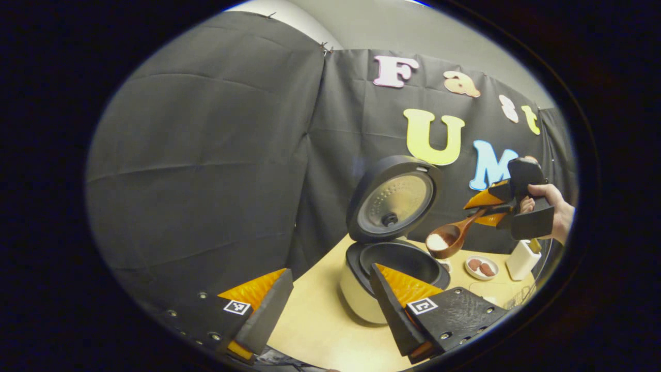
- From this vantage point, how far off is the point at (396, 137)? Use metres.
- The point at (396, 137) sits about 0.787 metres away.
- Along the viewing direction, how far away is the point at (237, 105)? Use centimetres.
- Looks like 53.4 centimetres.
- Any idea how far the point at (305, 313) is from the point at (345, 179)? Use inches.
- Around 29.4 inches, point to point.
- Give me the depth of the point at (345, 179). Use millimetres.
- Its depth is about 902 millimetres.
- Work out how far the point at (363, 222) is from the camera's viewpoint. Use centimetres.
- The point at (363, 222) sits about 38.4 centimetres away.
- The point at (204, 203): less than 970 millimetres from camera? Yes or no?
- Yes
